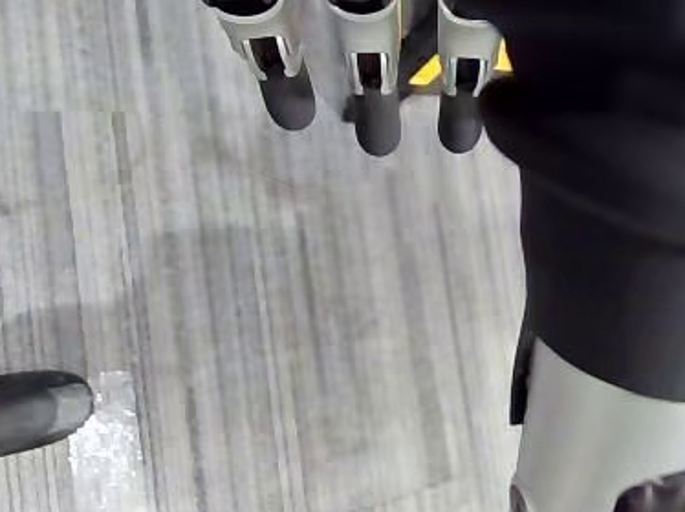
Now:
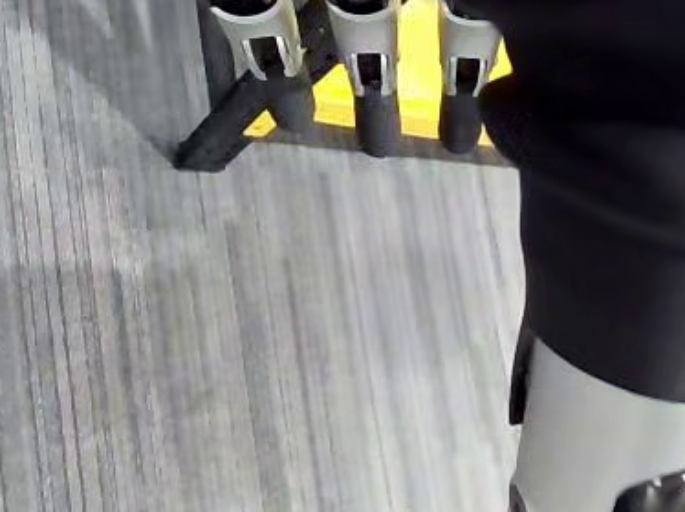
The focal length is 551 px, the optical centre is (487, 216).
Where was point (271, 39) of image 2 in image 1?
on the gripper
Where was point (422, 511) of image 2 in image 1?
hidden
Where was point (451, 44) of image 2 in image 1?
on the gripper
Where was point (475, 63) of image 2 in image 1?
on the gripper
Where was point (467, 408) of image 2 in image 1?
hidden
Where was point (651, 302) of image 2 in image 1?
on the gripper
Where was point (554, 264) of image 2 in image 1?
on the gripper
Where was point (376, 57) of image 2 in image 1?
on the gripper
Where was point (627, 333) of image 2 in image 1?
on the gripper
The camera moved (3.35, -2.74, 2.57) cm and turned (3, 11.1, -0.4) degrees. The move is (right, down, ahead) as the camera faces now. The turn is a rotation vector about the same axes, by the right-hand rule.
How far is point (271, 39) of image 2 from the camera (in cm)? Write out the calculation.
In image 1: it moves with the camera, so can't triangulate
Estimated depth ≈ 13.3 cm
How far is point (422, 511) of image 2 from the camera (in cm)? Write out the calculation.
In image 1: hidden, so can't triangulate
Estimated depth ≈ 68.8 cm
